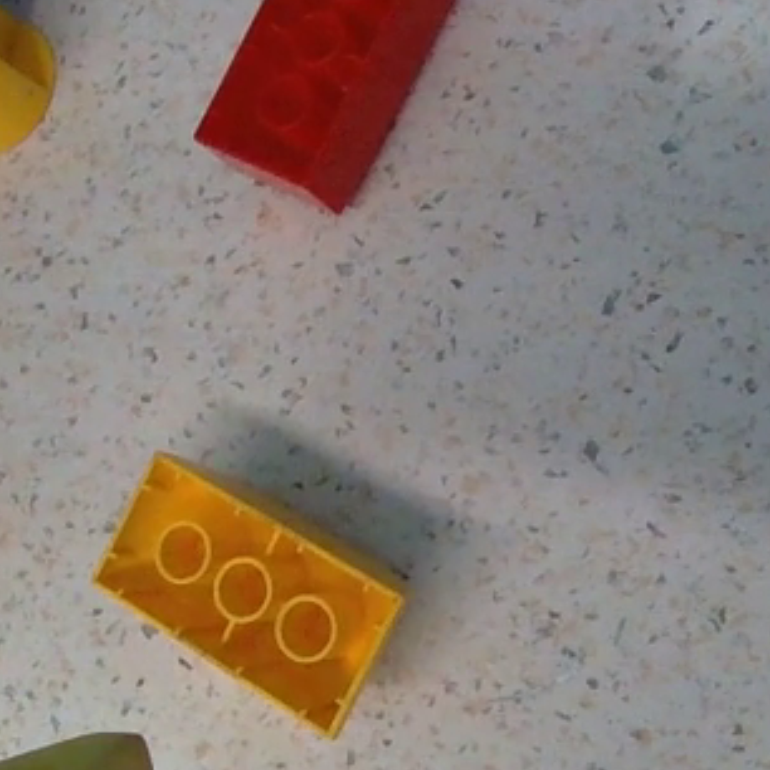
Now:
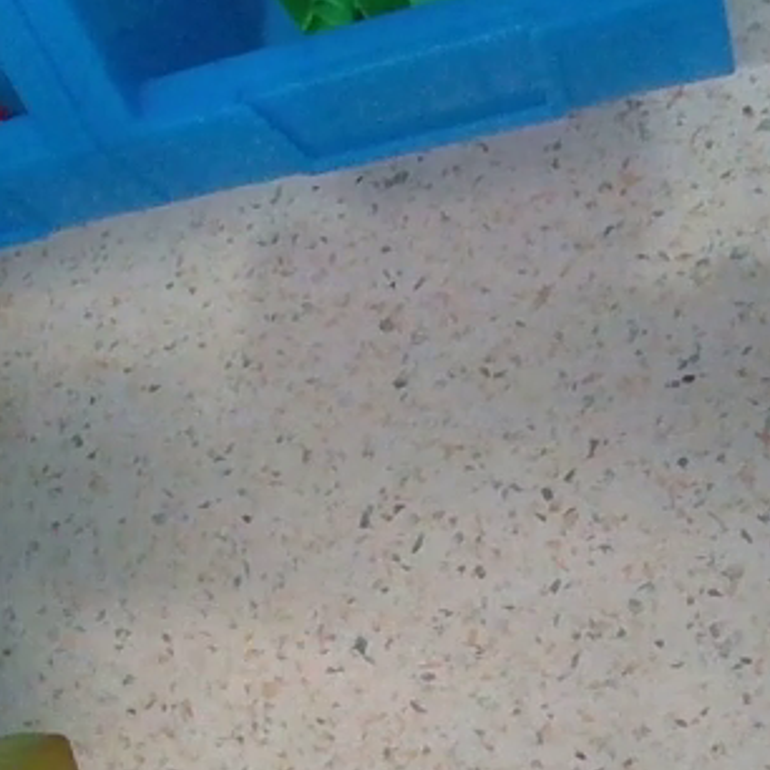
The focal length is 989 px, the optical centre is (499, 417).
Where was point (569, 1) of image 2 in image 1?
out of view
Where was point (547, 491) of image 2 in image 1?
out of view
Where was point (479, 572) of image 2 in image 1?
[747, 388]
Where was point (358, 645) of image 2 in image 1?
[587, 450]
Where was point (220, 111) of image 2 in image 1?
out of view
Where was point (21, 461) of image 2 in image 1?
[170, 177]
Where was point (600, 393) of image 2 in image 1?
out of view
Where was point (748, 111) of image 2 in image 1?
out of view
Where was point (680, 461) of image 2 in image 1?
out of view
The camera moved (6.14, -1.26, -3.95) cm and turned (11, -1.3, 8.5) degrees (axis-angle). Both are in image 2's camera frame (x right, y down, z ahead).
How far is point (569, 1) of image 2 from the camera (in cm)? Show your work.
In image 1: out of view, so can't triangulate
Depth ≈ 20.8 cm
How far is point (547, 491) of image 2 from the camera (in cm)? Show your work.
In image 1: out of view, so can't triangulate
Depth ≈ 23.8 cm
